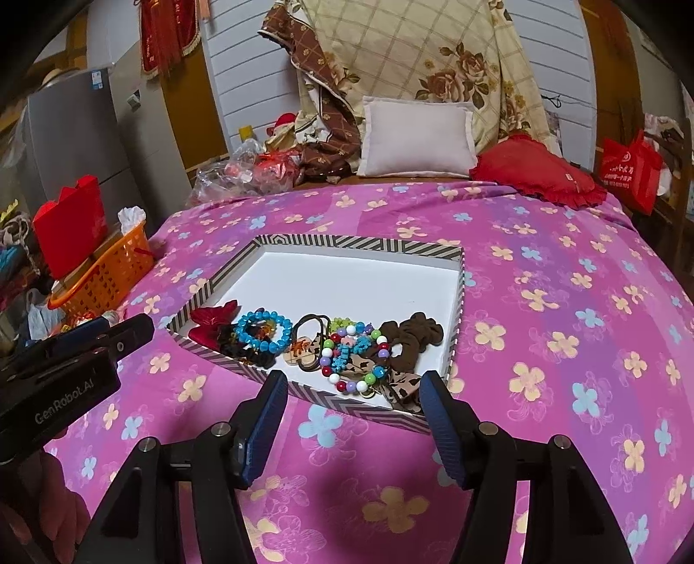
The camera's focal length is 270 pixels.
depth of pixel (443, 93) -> about 715 mm
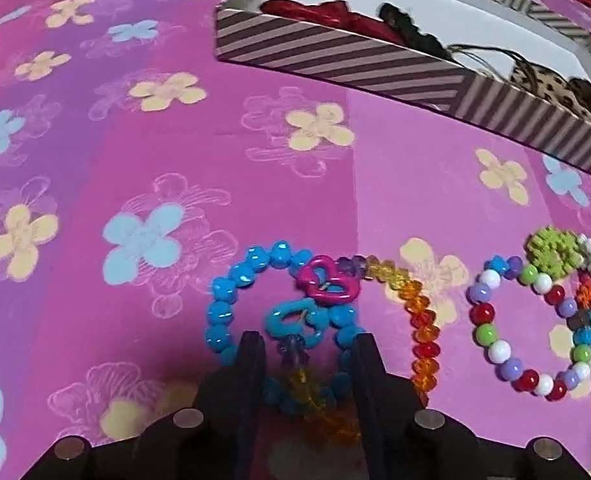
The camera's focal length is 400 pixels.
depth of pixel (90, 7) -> about 253 mm
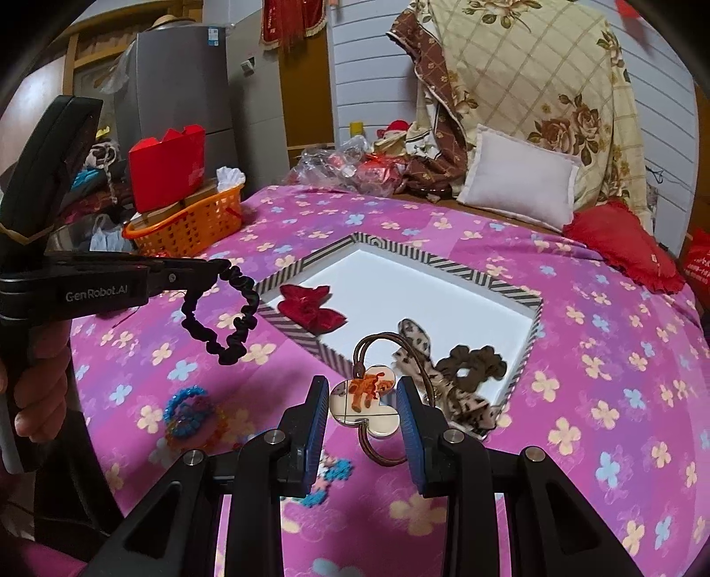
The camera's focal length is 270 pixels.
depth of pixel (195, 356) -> about 305 mm
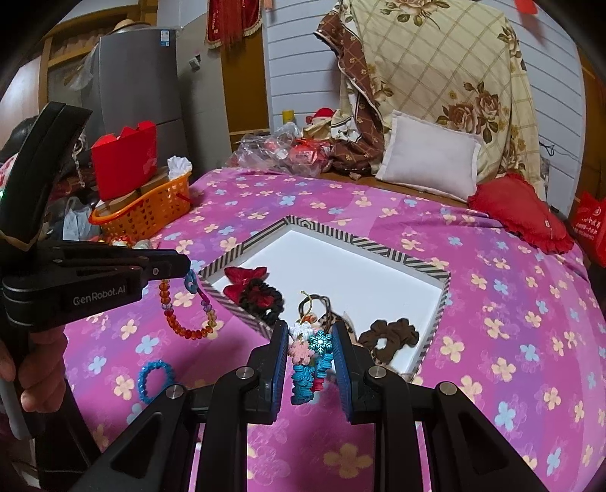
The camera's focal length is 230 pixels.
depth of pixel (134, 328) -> about 296 mm
